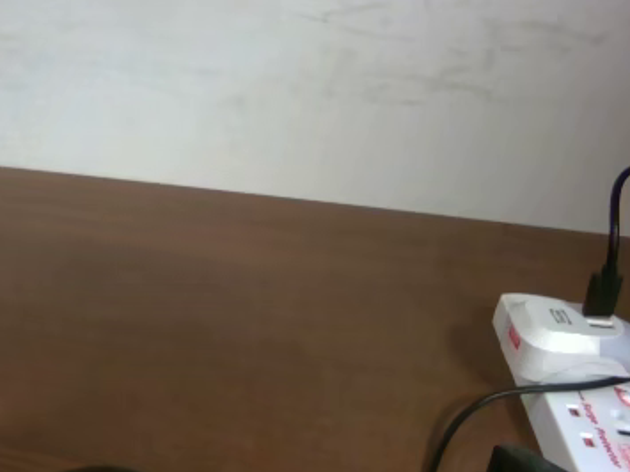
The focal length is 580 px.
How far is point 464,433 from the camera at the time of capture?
0.354 meters

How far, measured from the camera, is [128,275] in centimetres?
45.2

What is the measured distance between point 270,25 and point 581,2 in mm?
269

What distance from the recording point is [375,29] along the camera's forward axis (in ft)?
1.826

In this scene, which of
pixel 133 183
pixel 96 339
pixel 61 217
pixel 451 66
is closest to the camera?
pixel 96 339

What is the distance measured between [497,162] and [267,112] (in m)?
0.234

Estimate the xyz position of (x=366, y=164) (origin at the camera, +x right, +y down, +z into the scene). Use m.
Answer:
(0.050, -0.073, 0.614)

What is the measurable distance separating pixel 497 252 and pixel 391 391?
0.247 metres

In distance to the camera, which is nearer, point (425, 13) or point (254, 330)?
point (254, 330)

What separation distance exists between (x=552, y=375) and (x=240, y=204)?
342 millimetres

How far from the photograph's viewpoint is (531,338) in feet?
1.182

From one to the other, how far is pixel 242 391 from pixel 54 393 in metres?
0.115

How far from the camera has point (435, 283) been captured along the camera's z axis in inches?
20.03

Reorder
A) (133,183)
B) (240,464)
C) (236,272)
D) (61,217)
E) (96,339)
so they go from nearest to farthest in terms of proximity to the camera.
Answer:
(240,464) < (96,339) < (236,272) < (61,217) < (133,183)

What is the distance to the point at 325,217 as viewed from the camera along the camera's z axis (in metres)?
0.599

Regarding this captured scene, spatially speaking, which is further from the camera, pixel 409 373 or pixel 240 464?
pixel 409 373

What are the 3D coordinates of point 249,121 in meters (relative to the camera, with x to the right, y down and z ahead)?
(-0.069, -0.118, 0.594)

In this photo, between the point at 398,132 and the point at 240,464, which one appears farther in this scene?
the point at 398,132

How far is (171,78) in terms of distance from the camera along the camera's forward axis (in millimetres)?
574

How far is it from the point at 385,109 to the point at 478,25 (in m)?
0.106

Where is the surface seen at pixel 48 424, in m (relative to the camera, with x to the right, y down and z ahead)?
(-0.150, 0.107, 0.302)

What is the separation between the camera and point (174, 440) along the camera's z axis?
310mm

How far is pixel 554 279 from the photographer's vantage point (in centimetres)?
54.4
